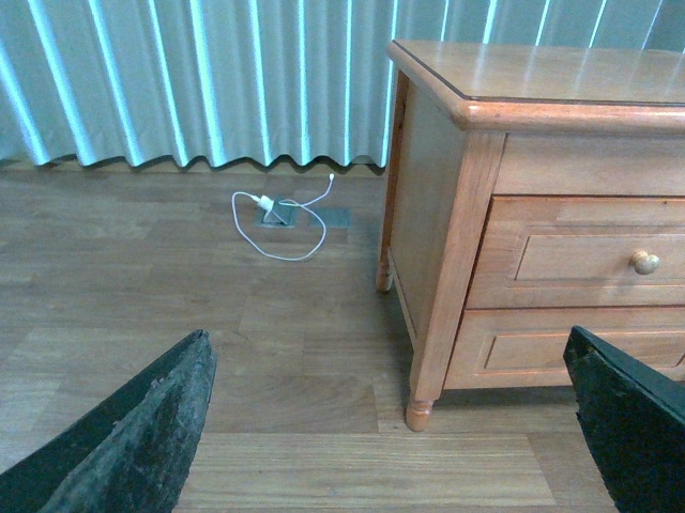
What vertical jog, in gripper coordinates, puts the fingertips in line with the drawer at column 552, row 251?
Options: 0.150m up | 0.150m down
0.150m down
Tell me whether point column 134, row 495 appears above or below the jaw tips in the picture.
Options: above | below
below
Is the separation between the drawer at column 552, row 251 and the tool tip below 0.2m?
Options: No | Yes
No
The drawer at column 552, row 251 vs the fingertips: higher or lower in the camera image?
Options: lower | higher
higher
